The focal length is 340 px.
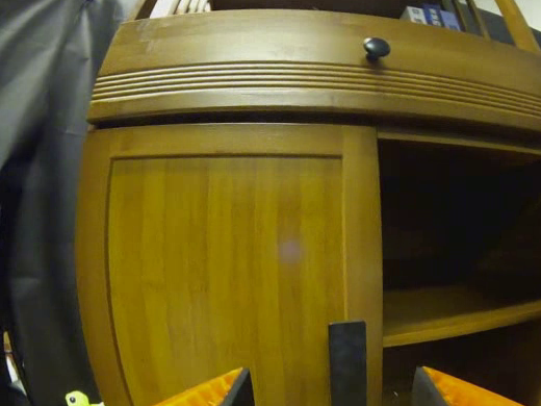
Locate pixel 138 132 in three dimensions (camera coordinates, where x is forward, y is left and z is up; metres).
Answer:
(0.275, 0.119, 0.071)

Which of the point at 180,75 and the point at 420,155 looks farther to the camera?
the point at 420,155

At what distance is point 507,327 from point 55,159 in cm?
97.4

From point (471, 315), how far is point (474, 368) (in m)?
0.339

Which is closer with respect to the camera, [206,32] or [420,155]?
[206,32]

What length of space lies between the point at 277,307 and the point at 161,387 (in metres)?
0.137

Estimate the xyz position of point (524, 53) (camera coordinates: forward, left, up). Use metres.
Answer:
(0.293, -0.310, 0.231)

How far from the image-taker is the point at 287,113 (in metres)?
0.280

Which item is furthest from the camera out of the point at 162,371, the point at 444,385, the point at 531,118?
the point at 531,118

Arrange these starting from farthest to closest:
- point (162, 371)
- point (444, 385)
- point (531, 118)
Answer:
point (531, 118) → point (162, 371) → point (444, 385)

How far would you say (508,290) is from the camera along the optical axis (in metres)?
0.383

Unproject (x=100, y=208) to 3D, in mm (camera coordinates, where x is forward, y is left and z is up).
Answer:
(261, 148, -3)

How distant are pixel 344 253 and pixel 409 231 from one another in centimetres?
39.6

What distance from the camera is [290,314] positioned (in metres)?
0.254

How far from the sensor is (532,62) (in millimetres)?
289

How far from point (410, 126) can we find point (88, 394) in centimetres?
88.1

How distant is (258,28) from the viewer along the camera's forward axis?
0.980 feet

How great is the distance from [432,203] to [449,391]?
22.06 inches

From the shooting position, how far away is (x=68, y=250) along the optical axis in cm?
63.8

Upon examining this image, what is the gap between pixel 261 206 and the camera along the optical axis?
0.268 metres

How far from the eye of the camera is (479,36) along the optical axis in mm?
299

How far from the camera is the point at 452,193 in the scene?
57.4cm

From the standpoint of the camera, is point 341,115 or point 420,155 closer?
point 341,115
